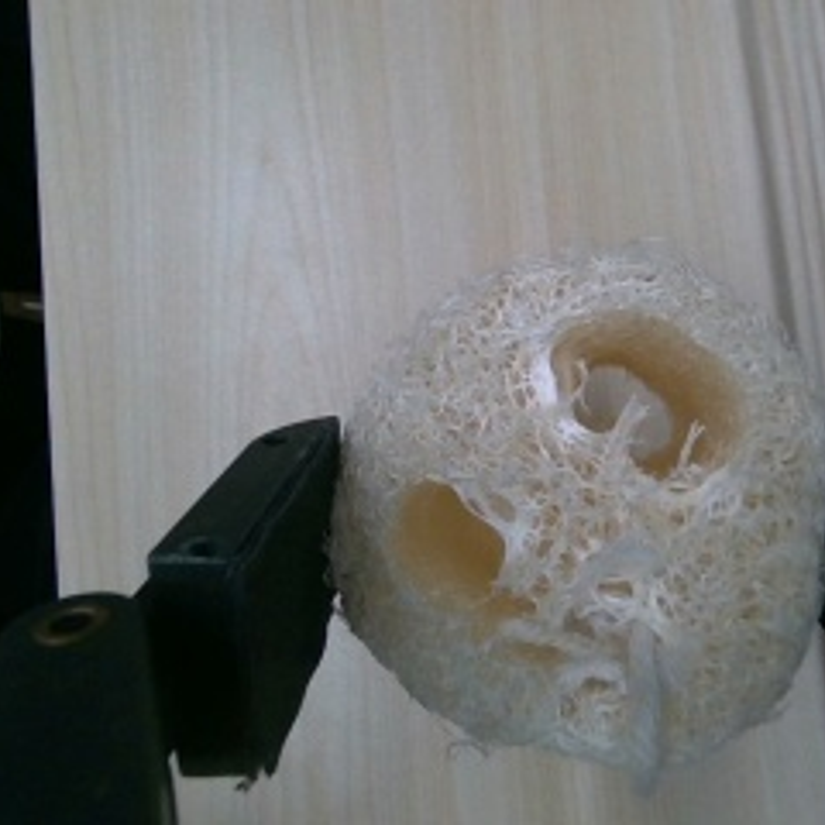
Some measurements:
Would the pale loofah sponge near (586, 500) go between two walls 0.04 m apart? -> Nope
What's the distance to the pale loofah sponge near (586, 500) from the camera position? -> The pale loofah sponge near (586, 500) sits about 0.079 m away.
